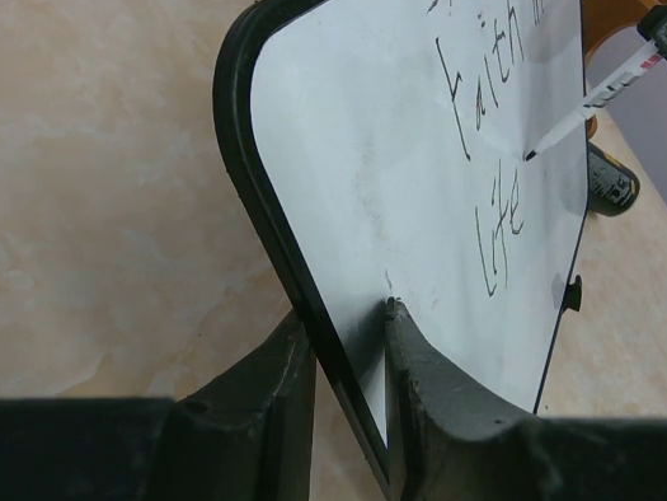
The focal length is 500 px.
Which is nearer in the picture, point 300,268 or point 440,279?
point 300,268

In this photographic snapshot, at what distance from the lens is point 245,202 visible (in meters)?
0.10

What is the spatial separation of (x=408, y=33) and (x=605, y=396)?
40.1 cm

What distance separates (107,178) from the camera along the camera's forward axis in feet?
0.86

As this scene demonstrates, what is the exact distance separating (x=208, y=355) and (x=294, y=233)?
16.9cm

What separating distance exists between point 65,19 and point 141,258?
155 millimetres

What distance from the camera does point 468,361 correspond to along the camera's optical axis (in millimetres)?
205

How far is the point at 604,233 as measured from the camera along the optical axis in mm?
558

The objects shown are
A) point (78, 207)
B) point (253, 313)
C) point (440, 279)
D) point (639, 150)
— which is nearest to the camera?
point (440, 279)

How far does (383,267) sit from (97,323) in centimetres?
15.7

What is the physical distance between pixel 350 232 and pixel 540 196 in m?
0.22

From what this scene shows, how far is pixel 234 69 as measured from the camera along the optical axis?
0.291 ft

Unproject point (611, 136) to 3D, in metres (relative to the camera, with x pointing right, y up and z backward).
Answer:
(0.402, 0.164, -0.702)

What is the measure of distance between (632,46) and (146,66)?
2.452 ft

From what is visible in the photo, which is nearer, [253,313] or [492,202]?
[492,202]

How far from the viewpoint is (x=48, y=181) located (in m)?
0.25

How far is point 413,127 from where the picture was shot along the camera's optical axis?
0.15 metres

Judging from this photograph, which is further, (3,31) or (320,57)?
(3,31)

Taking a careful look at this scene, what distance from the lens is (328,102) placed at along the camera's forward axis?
0.11m

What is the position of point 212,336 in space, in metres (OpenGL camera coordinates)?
(-0.062, -0.044, -0.258)

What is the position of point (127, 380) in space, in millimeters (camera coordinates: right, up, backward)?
(-94, -60, -228)

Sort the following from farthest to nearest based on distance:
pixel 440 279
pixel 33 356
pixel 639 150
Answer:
pixel 639 150 > pixel 33 356 > pixel 440 279

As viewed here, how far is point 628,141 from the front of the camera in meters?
0.78
